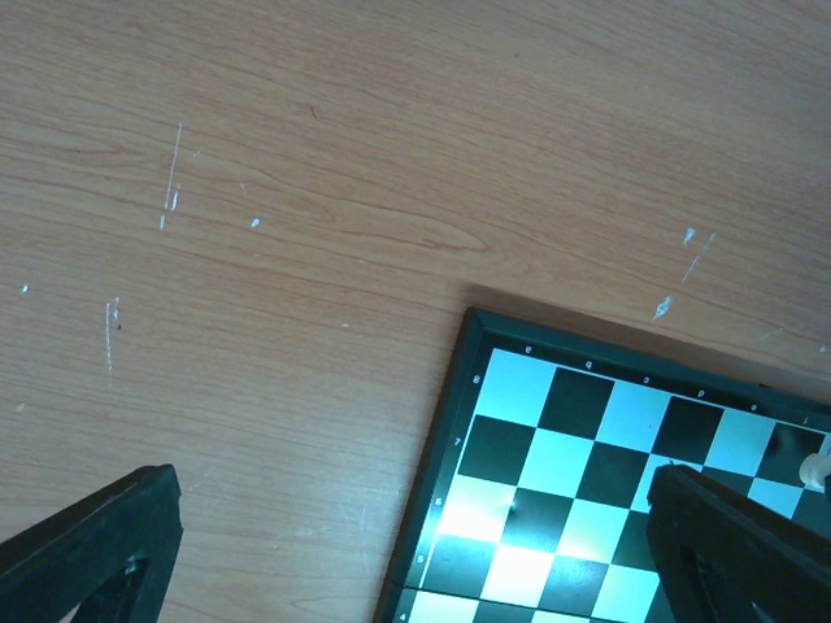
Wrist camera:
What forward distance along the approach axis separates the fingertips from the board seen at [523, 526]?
Something like 0.113 m.

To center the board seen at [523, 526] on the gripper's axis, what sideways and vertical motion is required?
It's 0.055 m right and 0.131 m down.

